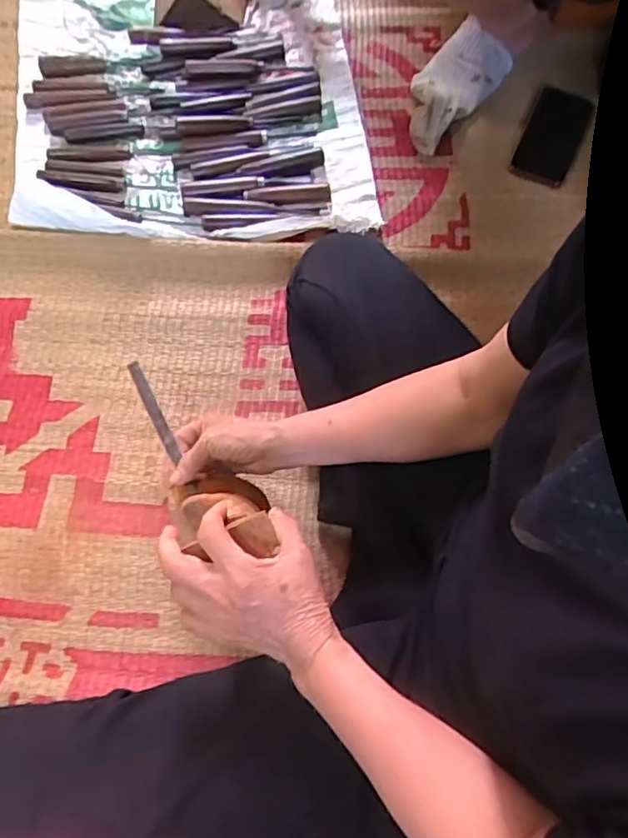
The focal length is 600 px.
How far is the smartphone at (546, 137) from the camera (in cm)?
79.4
